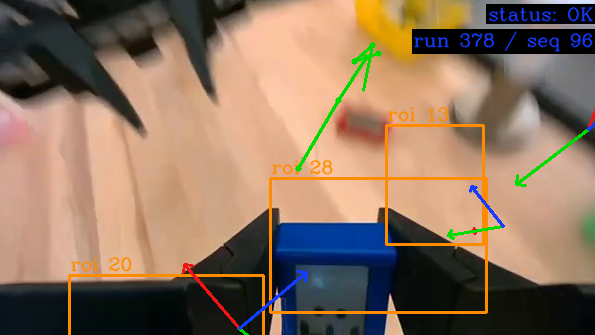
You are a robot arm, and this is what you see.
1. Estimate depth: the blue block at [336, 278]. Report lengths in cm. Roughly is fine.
9 cm
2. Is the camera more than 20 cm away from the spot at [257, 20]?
Yes
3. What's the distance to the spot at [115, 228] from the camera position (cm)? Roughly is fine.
31 cm
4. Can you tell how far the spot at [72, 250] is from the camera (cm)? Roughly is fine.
30 cm
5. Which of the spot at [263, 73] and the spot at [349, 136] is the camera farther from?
The spot at [263, 73]
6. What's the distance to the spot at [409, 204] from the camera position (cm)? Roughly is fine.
32 cm
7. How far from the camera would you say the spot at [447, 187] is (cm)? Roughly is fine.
33 cm
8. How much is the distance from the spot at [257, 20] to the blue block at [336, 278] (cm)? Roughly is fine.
54 cm
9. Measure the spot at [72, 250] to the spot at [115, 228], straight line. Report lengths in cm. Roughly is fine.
4 cm
